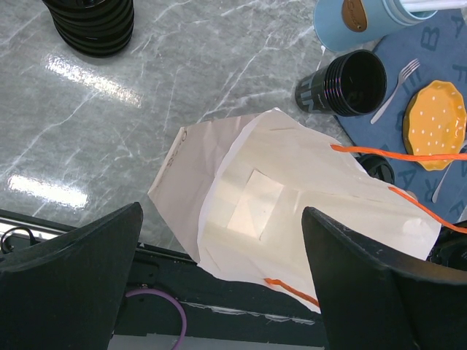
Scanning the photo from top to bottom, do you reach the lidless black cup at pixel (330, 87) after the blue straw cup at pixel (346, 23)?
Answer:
yes
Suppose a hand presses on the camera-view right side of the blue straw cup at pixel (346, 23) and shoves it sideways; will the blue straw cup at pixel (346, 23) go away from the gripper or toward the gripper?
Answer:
toward the gripper
